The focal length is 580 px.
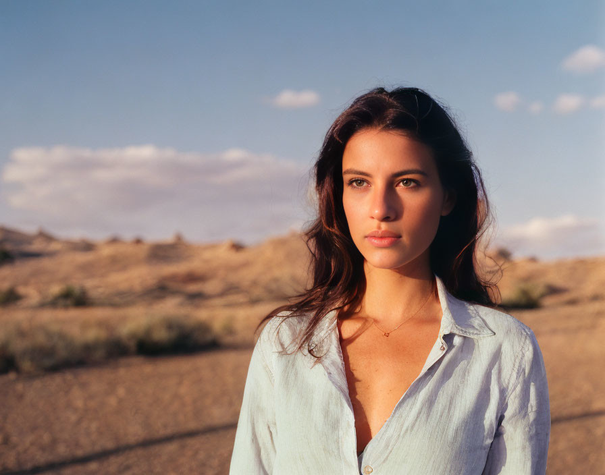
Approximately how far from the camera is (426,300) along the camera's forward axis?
2.18m

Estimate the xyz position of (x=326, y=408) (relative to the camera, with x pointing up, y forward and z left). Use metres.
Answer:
(-0.54, 1.84, -0.08)

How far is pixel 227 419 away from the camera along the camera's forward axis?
8398 millimetres

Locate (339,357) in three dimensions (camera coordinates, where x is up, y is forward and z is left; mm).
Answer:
(-409, 1968, -125)

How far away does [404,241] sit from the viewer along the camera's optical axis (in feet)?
6.36

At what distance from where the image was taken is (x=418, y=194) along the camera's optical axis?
1.94 metres

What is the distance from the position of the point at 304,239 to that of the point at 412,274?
1.96 feet

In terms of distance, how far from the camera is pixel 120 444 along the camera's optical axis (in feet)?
23.7

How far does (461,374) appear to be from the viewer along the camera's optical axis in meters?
1.83

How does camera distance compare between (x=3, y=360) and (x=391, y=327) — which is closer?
(x=391, y=327)

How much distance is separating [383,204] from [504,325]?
1.85ft

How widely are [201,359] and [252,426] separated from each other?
10.2m

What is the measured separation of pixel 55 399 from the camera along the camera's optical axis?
29.0ft

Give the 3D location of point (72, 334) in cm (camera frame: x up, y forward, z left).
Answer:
(-200, 1197, 475)

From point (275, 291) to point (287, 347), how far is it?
89.0 ft

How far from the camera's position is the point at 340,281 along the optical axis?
2.25m

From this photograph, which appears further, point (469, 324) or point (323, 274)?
point (323, 274)

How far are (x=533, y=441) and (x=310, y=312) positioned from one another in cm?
86

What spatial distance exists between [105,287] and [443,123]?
3356cm

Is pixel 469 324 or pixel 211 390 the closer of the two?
pixel 469 324

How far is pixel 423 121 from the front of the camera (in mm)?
2025

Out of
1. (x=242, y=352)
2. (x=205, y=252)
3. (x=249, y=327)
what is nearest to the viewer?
(x=242, y=352)

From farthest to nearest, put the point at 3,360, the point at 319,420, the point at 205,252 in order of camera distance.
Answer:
the point at 205,252
the point at 3,360
the point at 319,420
